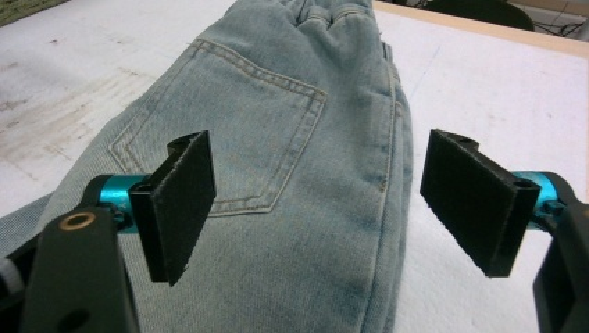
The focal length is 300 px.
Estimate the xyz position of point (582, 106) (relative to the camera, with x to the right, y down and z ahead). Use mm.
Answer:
(230, -48, 239)

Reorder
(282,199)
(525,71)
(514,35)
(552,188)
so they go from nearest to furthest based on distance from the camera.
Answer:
(552,188) → (282,199) → (525,71) → (514,35)

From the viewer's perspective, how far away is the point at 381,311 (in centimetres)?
13.5

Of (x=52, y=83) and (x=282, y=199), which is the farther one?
(x=52, y=83)

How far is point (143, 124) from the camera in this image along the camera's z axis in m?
0.180

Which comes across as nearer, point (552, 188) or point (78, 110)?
point (552, 188)

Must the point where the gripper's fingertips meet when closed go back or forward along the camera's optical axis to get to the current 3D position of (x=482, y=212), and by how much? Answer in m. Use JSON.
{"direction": "back", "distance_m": 0.030}

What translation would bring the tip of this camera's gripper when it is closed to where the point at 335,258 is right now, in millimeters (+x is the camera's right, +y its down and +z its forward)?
(12, 40, 40)

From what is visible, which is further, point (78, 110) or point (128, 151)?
point (78, 110)

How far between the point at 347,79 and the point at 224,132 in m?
0.093

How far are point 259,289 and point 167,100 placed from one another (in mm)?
124

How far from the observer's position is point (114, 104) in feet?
0.836

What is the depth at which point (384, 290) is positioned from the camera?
0.141 metres

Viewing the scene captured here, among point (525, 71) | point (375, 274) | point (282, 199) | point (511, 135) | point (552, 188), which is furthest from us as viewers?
point (525, 71)

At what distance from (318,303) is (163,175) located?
9.8cm

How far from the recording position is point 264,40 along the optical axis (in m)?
0.210

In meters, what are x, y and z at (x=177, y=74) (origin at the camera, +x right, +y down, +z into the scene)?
(-0.075, -0.059, 0.194)

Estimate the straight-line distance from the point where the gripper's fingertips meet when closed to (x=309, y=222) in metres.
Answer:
0.058

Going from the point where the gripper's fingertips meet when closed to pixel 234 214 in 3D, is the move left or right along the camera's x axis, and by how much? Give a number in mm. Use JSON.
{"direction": "left", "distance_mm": 42}

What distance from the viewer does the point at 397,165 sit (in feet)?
0.577

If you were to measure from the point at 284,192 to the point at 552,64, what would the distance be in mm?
288

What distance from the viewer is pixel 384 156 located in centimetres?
17.7

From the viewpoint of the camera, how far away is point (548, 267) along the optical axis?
68 mm

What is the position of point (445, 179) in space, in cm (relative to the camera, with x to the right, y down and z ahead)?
(4.9, 0.4, 9.7)

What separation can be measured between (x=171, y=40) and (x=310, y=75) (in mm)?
199

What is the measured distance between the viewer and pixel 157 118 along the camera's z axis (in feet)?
0.596

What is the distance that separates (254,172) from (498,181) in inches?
5.03
